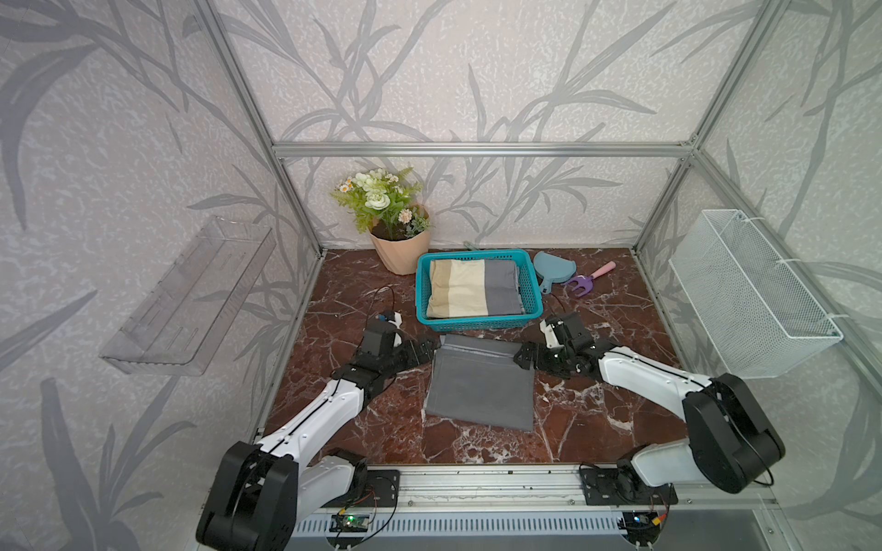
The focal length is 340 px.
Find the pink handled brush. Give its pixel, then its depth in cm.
(610, 266), 116.6 cm
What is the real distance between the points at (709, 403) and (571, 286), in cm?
69.2
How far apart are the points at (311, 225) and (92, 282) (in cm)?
69.5
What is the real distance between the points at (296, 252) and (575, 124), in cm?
96.2
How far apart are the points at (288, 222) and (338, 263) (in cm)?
20.6
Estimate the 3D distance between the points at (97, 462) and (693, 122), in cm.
145.4
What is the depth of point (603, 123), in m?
0.94
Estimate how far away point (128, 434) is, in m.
0.58
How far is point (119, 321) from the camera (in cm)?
56.2
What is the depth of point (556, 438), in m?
0.82
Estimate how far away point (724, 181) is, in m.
0.86
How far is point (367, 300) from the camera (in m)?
1.09
